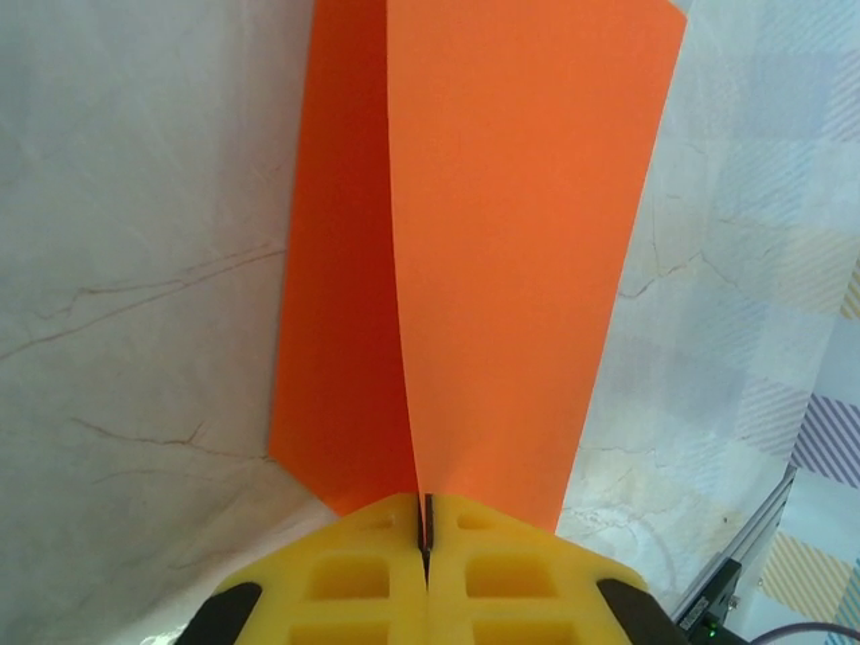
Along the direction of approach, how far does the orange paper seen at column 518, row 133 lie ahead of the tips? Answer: Roughly 3.9 centimeters.
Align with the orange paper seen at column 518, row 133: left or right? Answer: Right.
